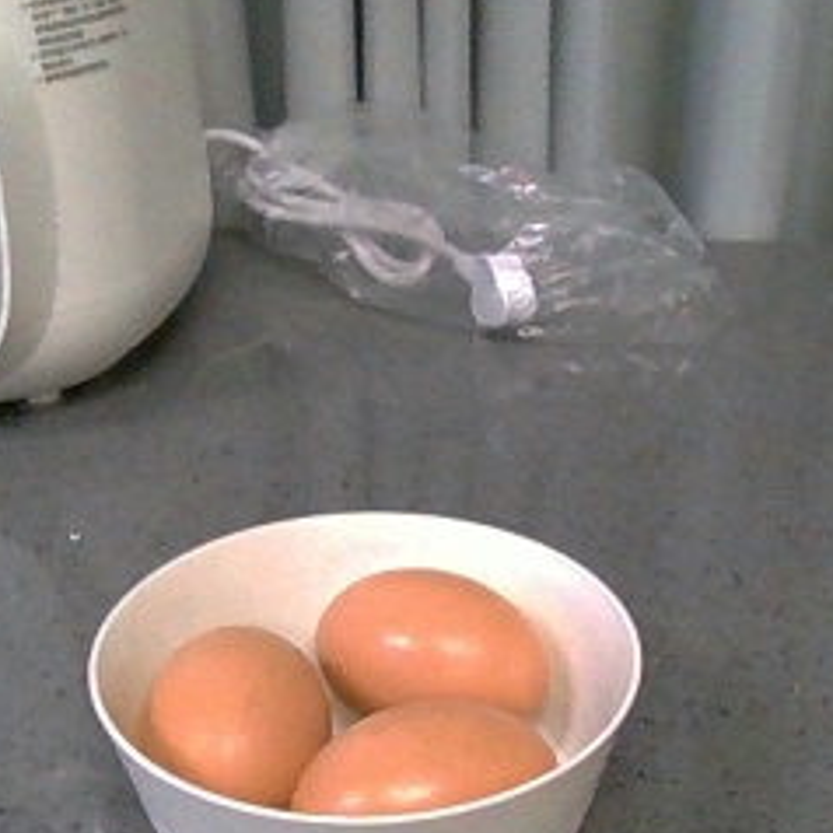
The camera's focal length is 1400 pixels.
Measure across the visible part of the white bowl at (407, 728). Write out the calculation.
Actual span ≈ 10.8 cm
Edge pixels: (106, 728), (617, 728)
Apparent span = 617 - 106 = 511 px
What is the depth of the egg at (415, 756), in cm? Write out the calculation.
Actual span ≈ 5.0 cm
Edge pixels: (305, 769), (549, 742)
Apparent span = sqrt((549 - 305)^2 + (769 - 742)^2) = 245 px
Depth = focal length * actual span / apparent span = 1400 * 5.0 / 245 = 28.6 cm
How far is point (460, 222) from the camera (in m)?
0.60
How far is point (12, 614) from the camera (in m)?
0.40
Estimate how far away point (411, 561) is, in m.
0.35
